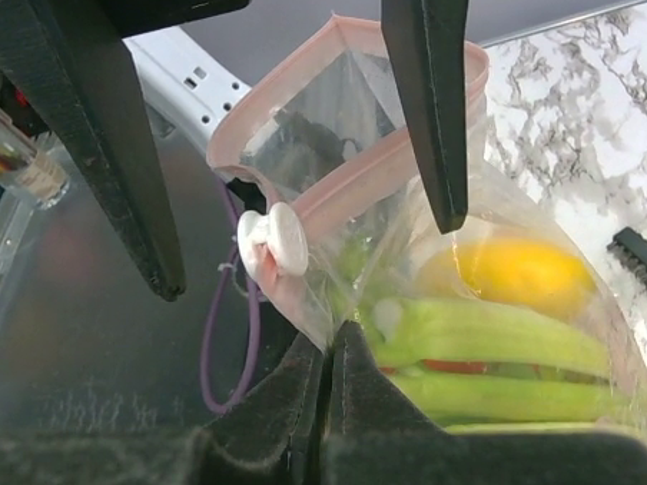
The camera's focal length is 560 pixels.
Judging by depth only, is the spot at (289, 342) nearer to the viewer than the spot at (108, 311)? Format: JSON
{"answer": true}
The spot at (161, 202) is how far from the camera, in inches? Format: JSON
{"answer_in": 5.4}
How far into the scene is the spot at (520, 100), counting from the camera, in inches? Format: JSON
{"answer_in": 21.8}
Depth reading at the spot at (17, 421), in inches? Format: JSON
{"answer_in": 23.2}
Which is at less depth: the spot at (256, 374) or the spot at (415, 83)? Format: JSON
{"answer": "spot at (415, 83)"}
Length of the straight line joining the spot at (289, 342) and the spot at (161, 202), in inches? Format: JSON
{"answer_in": 14.8}
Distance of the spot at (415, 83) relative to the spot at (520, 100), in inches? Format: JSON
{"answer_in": 18.8}
